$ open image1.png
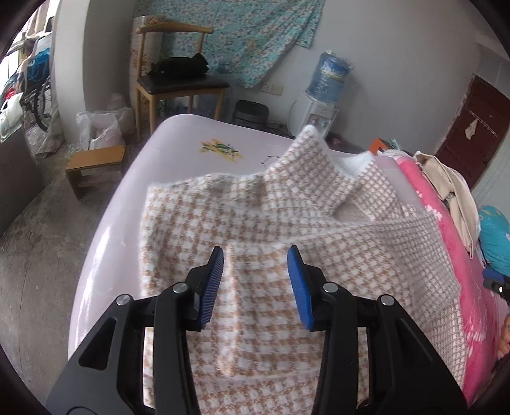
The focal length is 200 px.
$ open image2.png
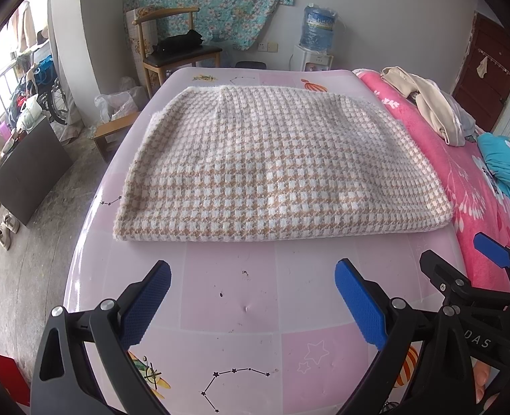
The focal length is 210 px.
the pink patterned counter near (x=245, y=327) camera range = 17.5 cm.
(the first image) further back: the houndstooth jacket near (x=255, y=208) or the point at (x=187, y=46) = The point at (x=187, y=46).
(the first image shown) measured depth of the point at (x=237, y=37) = 101.4 cm.
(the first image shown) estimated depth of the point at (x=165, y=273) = 13.8 cm.
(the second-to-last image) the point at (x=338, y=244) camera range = 18.2 cm.
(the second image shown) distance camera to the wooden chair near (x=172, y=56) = 84.1 cm.
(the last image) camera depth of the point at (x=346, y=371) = 14.8 cm.
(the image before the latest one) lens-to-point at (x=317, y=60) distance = 118.6 cm.
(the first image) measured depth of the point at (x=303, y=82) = 133.8 cm.
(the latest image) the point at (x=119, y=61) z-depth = 101.0 cm.
